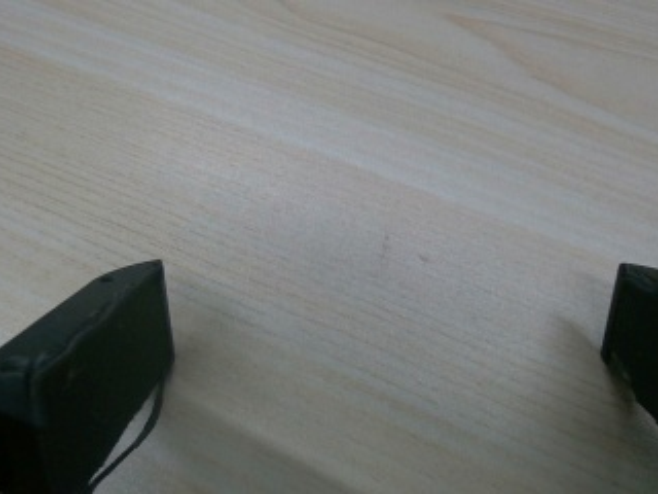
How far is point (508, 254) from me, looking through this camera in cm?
11.9 centimeters

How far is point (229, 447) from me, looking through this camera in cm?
10.1 centimeters

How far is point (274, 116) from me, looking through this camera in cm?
14.2 centimeters

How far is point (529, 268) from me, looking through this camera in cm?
11.7 centimeters

